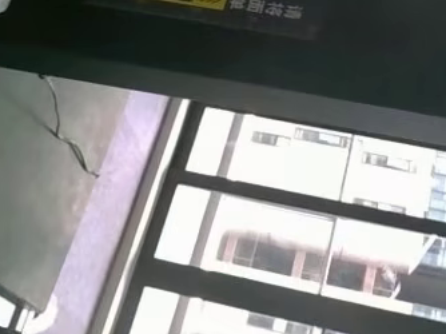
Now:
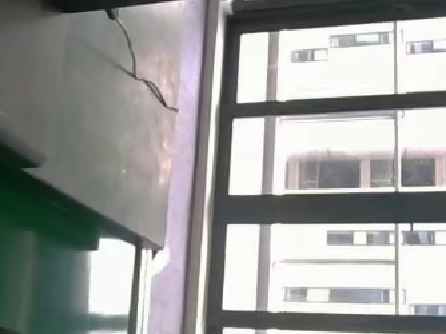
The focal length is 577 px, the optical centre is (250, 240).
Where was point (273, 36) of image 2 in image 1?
[238, 116]
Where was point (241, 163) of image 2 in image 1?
[174, 229]
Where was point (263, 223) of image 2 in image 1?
[182, 293]
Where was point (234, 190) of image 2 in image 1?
[161, 254]
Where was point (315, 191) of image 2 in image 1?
[244, 272]
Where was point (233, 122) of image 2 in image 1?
[176, 187]
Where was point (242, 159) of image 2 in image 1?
[176, 225]
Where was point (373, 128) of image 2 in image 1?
[312, 226]
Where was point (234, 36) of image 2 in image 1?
[198, 107]
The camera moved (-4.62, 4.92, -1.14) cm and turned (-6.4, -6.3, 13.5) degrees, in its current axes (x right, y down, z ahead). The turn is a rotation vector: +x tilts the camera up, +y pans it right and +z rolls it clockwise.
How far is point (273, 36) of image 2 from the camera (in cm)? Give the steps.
Match in image 1: (238, 116)
Lens distortion: small
Without the rotation = (238, 116) rotated by (6.4, 6.3, -13.5) degrees = (264, 46)
Parallax in y = 46 - 36 = 10 px
Pixels from centre = 46 - 240 = -194 px
Depth = (focal length * move down - pixels from centre * move ahead) / parallax = (577 * 4.92 - (-194) * (-1.14)) / 10 = (2838.84 - 221.16) / 10 = 2617.68 / 10 = 261.8 cm
